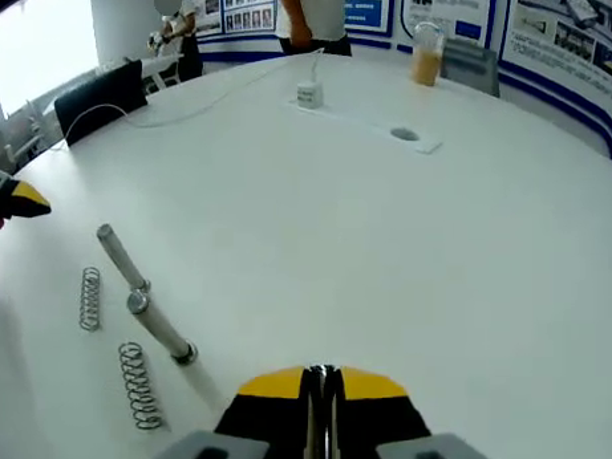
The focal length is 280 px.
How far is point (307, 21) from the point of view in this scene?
0.97 m

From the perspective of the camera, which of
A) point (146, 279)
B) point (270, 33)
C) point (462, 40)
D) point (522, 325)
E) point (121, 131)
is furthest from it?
point (270, 33)

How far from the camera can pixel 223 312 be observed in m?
0.17

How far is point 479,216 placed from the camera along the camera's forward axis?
228 mm

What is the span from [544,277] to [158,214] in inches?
13.93

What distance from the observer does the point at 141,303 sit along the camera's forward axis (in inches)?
4.05

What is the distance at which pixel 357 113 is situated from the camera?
1.359 feet

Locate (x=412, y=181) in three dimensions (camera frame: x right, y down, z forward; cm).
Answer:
(10.8, -5.0, 26.9)

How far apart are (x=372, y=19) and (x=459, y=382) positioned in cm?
247.0

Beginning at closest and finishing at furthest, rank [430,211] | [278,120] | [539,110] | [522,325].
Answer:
[522,325] < [430,211] < [278,120] < [539,110]

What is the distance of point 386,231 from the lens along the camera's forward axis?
21.6cm

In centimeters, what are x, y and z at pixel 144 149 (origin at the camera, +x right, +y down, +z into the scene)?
(-24.2, -12.0, 35.4)

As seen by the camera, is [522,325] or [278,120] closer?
[522,325]

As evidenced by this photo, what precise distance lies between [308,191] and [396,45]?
7.229 ft

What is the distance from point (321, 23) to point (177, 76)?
5.017 feet

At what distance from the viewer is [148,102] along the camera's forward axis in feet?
1.84

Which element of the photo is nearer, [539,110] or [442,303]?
[442,303]

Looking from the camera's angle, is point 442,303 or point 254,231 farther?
point 254,231

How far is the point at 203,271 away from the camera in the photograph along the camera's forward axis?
190 millimetres

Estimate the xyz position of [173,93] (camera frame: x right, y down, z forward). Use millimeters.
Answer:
(-347, -351, 603)

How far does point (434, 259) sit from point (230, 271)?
0.491 feet

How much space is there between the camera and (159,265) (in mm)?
194

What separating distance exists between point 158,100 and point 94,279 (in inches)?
22.19
